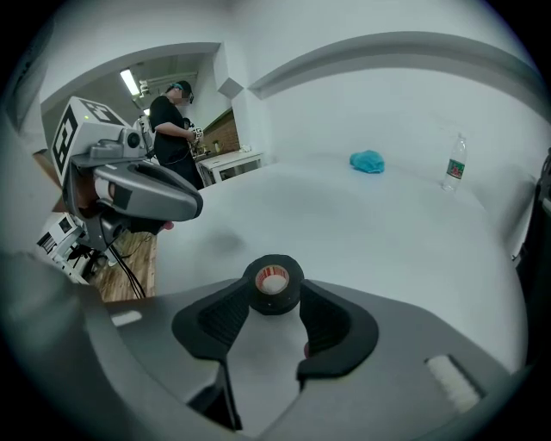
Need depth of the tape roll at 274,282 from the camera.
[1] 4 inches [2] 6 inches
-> 2
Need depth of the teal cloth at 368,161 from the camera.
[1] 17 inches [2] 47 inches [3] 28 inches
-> 1
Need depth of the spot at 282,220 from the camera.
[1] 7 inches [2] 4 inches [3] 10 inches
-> 3
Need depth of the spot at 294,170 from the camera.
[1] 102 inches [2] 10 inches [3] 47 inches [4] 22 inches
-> 4
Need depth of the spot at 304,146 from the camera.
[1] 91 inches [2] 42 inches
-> 2
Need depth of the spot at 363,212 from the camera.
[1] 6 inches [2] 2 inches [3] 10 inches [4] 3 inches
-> 3
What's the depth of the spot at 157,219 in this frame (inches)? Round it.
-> 4 inches
